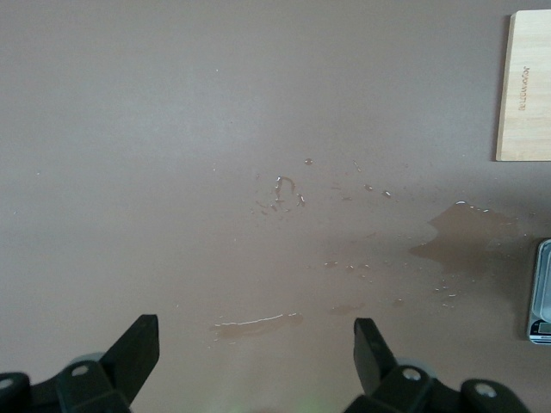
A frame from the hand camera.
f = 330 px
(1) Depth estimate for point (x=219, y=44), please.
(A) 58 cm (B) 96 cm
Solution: (A)
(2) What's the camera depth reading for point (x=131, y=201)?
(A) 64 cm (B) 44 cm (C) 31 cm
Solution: (A)
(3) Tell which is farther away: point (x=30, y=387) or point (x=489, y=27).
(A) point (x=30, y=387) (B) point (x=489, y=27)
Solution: (B)
